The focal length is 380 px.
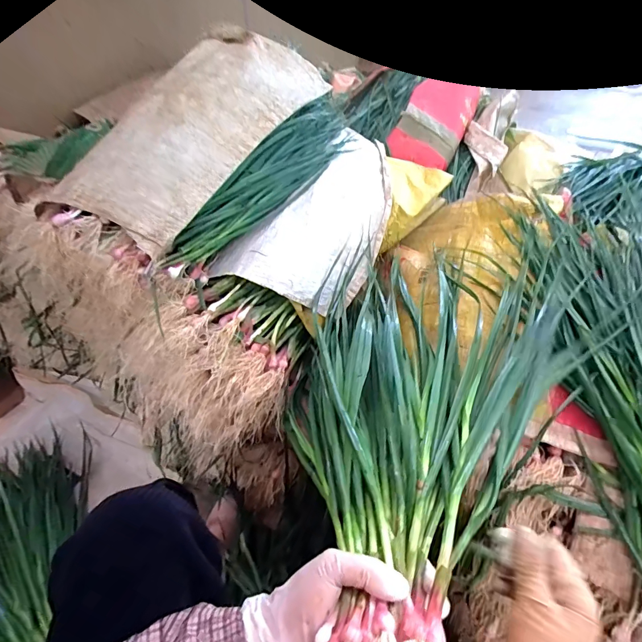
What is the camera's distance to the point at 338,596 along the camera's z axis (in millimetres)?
286

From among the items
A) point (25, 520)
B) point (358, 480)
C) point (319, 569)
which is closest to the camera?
point (319, 569)

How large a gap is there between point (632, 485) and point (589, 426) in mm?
70

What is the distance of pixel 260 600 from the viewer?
0.988ft

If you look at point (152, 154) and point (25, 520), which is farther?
point (25, 520)

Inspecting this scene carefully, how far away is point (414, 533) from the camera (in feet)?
1.033

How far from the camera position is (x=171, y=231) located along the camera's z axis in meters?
0.476

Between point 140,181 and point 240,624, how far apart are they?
0.486m

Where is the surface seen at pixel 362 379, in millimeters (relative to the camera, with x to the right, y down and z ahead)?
(47, 66, 434)

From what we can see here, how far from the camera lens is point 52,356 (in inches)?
34.92

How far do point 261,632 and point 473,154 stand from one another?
93.6 centimetres

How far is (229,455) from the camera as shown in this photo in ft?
2.032

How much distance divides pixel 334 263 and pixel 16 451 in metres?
0.923

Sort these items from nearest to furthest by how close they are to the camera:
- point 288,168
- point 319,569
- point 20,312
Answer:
point 319,569
point 288,168
point 20,312

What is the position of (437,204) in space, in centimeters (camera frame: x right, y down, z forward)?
(24.8, -24.8, 81.9)

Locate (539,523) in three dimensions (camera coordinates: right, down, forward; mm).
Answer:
(256, 236, 449)

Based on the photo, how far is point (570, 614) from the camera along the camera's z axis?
0.918 ft

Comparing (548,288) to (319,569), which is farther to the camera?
(548,288)

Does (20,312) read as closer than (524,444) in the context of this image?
No

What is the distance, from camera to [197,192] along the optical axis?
50.2cm

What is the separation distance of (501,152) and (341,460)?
0.803 meters

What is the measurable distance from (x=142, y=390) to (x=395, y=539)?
1.368ft

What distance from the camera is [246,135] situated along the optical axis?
1.824 ft
